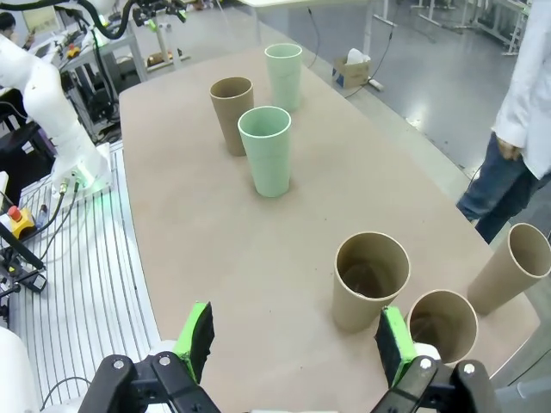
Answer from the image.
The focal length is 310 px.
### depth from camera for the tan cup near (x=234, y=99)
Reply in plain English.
Maybe 0.551 m.

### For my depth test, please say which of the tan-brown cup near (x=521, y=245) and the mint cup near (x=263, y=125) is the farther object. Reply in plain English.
Looks like the mint cup.

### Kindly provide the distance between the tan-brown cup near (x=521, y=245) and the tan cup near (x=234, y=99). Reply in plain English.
Straight line: 0.552 m.

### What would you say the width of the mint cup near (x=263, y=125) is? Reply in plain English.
Maybe 0.075 m.

